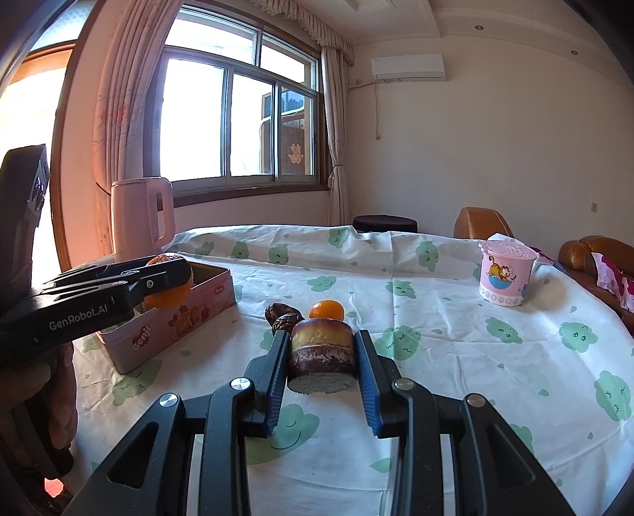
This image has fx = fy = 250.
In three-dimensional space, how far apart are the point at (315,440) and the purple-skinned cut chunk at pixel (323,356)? 8.7 cm
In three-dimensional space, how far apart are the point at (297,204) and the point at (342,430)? 207.2 cm
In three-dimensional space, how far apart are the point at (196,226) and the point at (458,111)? 253.3 cm
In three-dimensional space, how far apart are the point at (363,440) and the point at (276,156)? 205.5 cm
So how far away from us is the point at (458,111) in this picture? 182.1 cm
